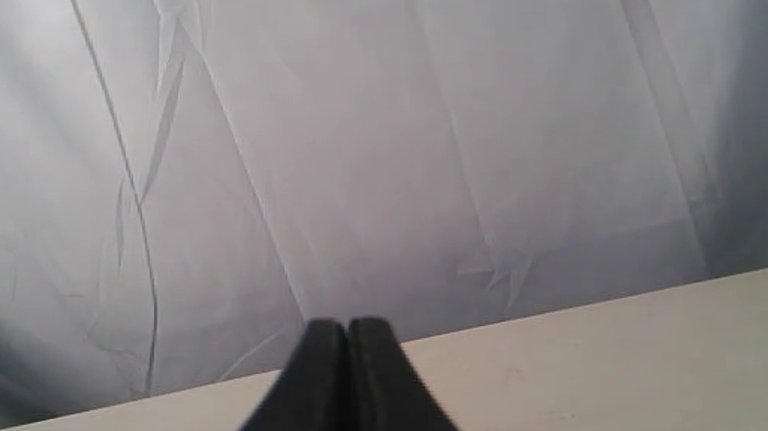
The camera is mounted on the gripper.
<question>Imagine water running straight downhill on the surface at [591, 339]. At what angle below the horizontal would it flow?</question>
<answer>0°</answer>
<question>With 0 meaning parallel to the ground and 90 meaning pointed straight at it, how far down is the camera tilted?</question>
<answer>19°</answer>
